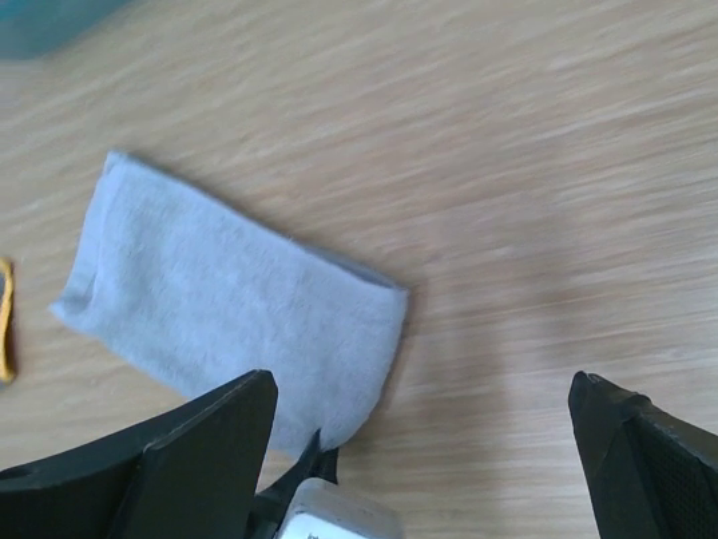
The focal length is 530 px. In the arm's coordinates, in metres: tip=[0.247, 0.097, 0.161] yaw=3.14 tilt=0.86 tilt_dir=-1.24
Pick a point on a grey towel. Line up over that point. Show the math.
Grey towel: pixel (189, 288)
Going straight down, the gripper lands at: (521, 333)
Error right in the picture ≈ -0.214 m
Error up in the picture ≈ 0.023 m
Picture right, in the arm's axes = (cos(yaw), sin(yaw)) = (cos(3.14), sin(3.14)) = (-1.000, 0.002)
Picture up, in the arm's axes = (-sin(yaw), cos(yaw)) = (-0.002, -1.000)
Move = error right * picture right + error up * picture up = -0.214 * (-1.000, 0.002) + 0.023 * (-0.002, -1.000) = (0.214, -0.023) m
Goal = tip + move = (0.247, 0.097) + (0.214, -0.023) = (0.461, 0.074) m
Length of the move = sqrt(0.214^2 + (-0.023)^2) = 0.215 m
Lined up before the move (within 0.02 m)? 0.215 >= 0.02, so no
